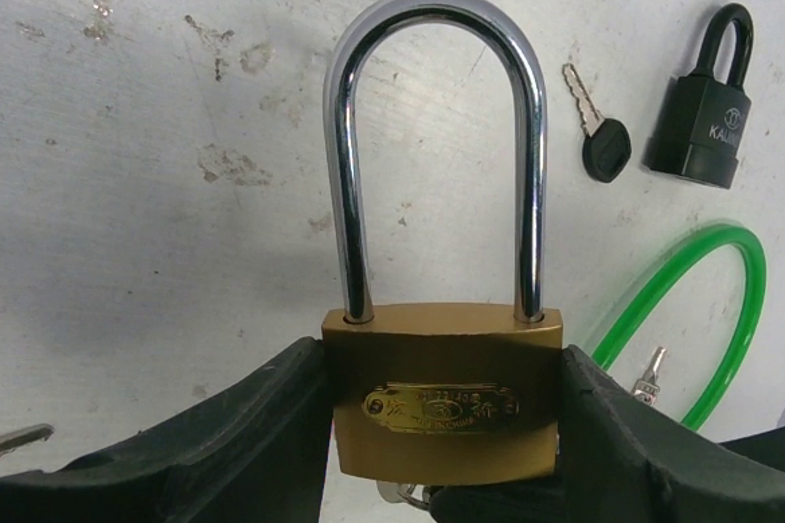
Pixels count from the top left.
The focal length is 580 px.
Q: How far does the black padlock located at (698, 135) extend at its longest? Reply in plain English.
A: It measures roughly 90mm.
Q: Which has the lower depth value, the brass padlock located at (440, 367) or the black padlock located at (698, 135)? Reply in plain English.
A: Should be the brass padlock.
